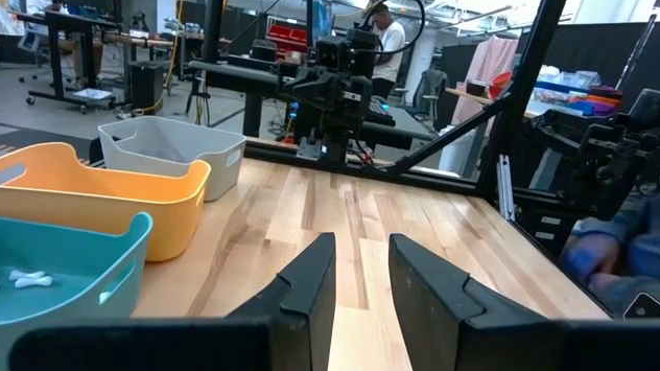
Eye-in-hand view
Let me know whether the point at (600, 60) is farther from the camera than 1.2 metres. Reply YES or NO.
YES.
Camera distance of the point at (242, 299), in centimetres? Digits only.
33.7
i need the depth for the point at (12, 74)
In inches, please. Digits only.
178.3
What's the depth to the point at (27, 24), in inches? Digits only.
144.1
